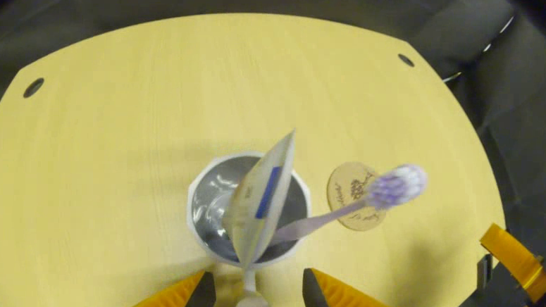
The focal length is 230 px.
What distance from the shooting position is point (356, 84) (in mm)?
411

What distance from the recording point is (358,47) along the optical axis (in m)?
0.503

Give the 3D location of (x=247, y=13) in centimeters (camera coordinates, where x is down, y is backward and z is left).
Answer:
(-42.4, -47.8, 5.9)

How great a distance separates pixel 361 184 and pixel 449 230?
25.0 cm

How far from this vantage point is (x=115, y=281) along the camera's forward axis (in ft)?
0.545

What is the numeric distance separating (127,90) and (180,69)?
9.7cm

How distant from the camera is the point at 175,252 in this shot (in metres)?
0.205

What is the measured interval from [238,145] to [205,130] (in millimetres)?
50

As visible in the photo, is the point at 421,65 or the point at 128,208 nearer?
the point at 128,208

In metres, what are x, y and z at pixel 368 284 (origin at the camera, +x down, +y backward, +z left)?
(0.194, -0.231, -0.134)

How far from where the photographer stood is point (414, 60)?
0.589 meters

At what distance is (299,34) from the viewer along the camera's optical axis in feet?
1.523

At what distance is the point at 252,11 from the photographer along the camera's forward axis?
0.476 meters

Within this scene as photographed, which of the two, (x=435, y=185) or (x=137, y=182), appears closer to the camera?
(x=137, y=182)

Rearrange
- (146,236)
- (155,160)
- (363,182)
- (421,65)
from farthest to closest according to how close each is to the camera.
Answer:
(421,65) → (363,182) → (155,160) → (146,236)

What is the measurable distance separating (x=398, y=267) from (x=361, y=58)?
1.659ft

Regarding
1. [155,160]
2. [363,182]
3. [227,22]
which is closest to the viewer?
[155,160]

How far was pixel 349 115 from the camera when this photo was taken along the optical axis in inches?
14.17

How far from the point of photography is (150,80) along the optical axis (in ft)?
1.015

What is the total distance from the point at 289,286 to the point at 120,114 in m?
0.350

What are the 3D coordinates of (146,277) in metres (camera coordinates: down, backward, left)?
(0.151, -0.181, 0.140)

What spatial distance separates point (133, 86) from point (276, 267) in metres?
0.368

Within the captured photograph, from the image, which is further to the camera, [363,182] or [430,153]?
[430,153]
